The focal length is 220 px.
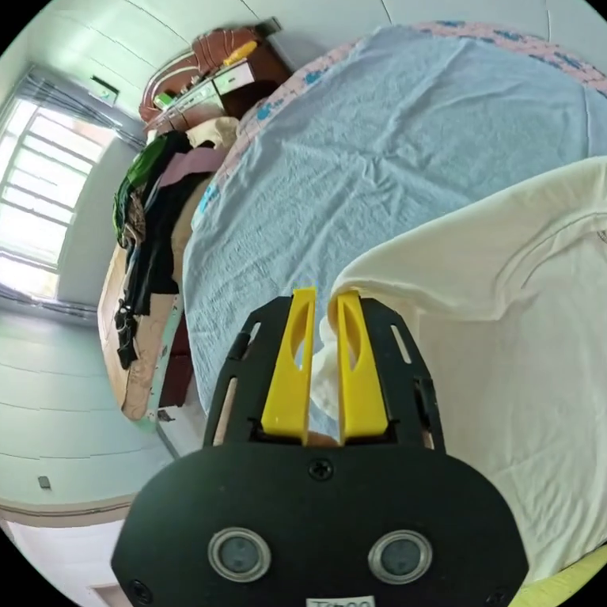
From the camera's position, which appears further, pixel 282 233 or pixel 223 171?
pixel 223 171

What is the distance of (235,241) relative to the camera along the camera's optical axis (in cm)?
50.4

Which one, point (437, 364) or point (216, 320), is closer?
point (437, 364)

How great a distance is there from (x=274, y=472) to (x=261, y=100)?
1.903 m

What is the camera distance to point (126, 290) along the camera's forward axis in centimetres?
161.1

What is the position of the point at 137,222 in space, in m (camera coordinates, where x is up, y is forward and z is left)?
(0.579, 1.345, 1.249)

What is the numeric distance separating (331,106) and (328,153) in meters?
0.192

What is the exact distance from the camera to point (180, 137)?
124.5cm

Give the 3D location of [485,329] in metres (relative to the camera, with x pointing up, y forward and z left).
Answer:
(-0.036, 0.225, -0.231)

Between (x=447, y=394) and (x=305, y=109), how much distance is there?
2.310ft

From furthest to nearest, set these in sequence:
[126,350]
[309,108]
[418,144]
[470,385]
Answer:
[126,350], [309,108], [418,144], [470,385]

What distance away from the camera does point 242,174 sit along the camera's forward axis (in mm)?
517

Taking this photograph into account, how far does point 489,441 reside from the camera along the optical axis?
19.4 cm

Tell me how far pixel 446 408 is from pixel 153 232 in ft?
6.176

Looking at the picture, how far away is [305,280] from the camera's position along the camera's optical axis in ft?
1.251

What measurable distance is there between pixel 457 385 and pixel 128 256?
7.379ft

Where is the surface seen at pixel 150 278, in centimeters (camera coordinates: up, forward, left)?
(17.5, 149.0, 117.1)

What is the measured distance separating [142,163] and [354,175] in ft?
5.301

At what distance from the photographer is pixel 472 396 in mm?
221

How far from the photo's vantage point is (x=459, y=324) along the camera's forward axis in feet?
0.801

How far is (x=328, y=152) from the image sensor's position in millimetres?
409

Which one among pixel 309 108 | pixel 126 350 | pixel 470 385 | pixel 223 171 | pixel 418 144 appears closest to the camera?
pixel 470 385

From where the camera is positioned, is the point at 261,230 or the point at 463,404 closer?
the point at 463,404
